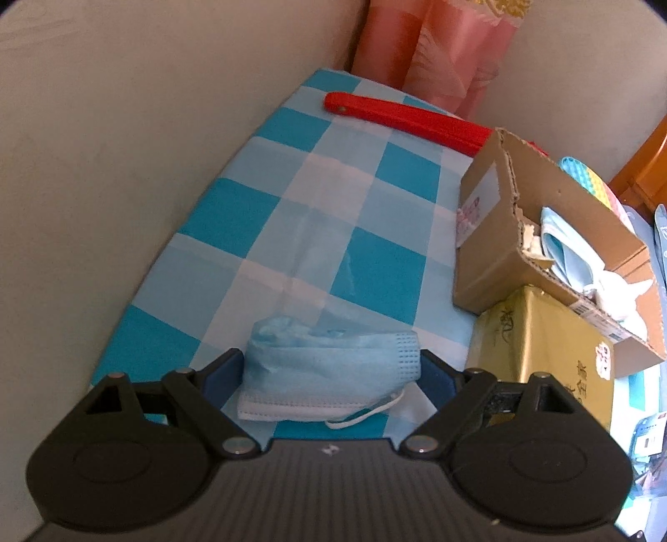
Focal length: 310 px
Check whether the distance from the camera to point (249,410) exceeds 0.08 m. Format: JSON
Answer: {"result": true}
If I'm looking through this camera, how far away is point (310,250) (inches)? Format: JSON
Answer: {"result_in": 7.8}
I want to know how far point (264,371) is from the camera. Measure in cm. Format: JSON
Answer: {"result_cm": 12.4}
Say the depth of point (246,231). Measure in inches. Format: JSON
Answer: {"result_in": 7.7}
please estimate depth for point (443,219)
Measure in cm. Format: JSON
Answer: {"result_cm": 23.4}
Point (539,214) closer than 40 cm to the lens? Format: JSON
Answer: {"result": true}
